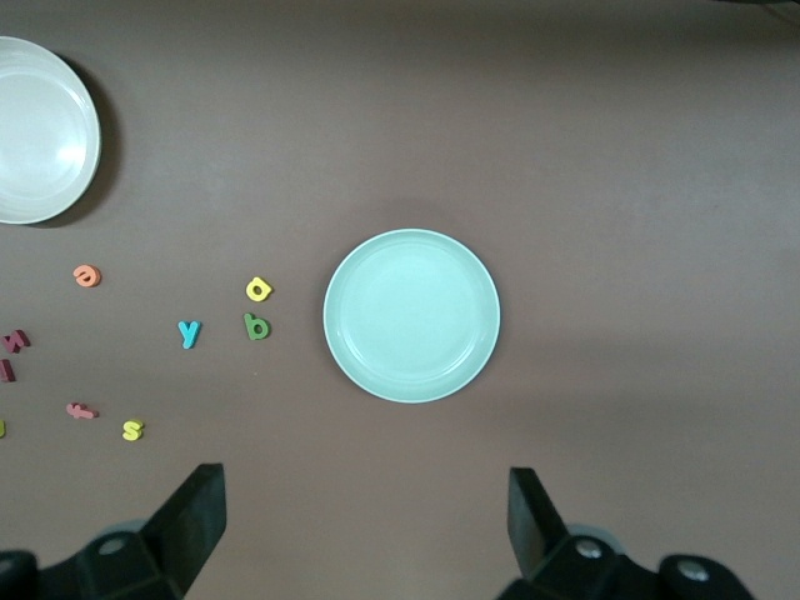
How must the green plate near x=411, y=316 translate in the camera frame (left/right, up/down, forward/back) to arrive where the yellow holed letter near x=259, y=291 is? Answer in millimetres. Left by 181 mm; up by 29 mm; forward by 8 mm.
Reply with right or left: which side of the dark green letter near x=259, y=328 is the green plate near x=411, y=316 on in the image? Right.
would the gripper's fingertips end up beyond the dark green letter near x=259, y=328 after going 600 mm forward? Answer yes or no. Yes.
